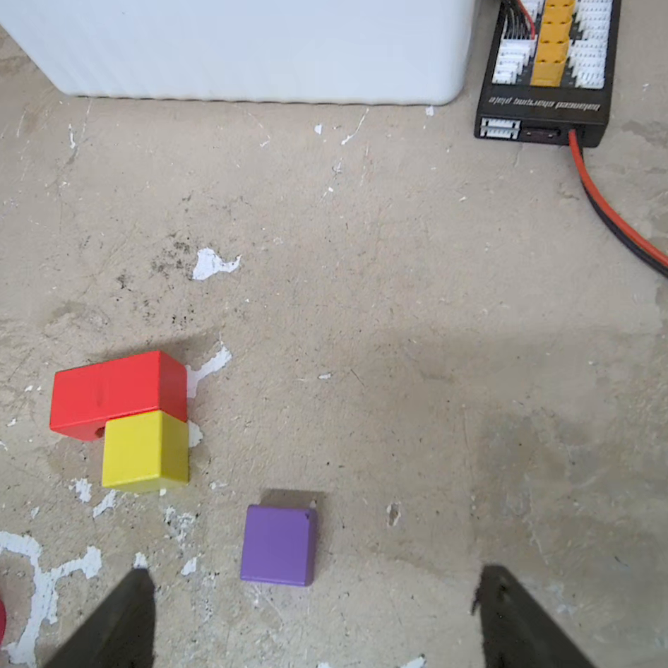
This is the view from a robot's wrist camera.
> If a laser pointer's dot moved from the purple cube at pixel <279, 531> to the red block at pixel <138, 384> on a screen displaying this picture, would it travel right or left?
left
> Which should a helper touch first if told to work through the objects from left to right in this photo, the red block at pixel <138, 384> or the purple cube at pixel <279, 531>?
the red block
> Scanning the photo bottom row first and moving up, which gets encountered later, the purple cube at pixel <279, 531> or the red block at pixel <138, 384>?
the red block
